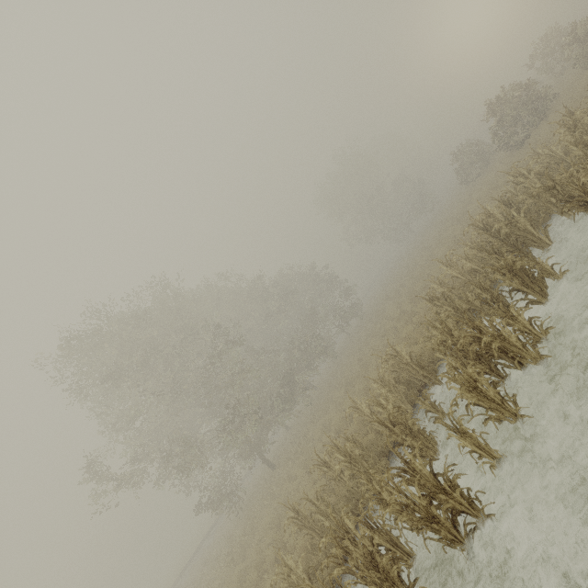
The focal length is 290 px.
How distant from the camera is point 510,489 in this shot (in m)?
5.16

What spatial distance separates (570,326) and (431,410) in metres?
3.58

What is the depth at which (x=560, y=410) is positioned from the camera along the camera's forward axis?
530 centimetres

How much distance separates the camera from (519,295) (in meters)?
8.59

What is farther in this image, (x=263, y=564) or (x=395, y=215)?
(x=395, y=215)

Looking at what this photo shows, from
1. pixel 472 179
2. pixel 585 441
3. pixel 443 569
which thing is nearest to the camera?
pixel 585 441

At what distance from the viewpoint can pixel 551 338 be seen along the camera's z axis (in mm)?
6555

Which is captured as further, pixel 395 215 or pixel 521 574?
pixel 395 215

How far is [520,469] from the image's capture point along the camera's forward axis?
5242 mm

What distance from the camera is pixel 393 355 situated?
32.0 ft

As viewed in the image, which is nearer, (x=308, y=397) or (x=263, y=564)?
(x=263, y=564)

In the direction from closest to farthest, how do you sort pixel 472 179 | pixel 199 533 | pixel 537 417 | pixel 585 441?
pixel 585 441, pixel 537 417, pixel 472 179, pixel 199 533

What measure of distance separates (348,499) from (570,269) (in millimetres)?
8593

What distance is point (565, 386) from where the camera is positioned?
18.1ft

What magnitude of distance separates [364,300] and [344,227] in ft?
57.0

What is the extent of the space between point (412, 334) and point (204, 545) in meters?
29.9

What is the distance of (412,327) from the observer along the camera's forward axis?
45.6ft

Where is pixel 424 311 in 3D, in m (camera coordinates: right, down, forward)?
(6.34, 0.87, 14.23)

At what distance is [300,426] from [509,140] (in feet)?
83.3

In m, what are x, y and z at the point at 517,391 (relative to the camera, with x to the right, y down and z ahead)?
(4.88, 2.13, 6.41)
